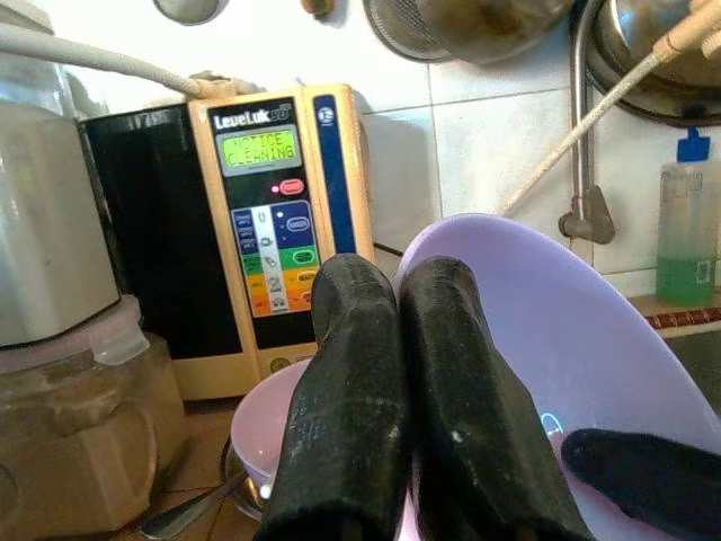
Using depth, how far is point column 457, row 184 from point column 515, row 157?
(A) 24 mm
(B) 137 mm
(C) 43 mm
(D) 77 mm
(D) 77 mm
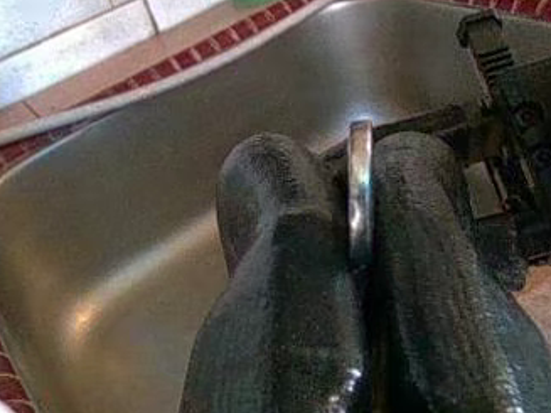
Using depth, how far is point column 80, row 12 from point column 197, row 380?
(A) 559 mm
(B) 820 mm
(A) 559 mm
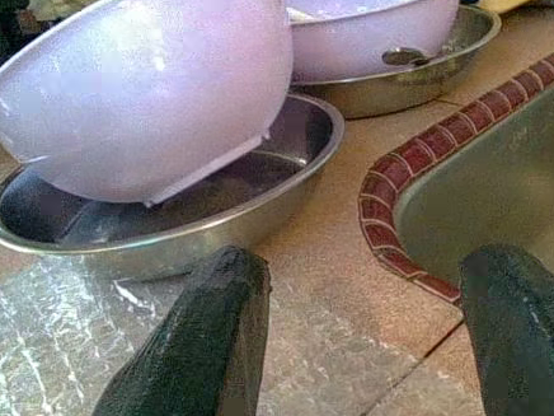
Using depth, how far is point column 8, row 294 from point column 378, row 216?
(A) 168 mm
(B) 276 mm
(A) 168 mm
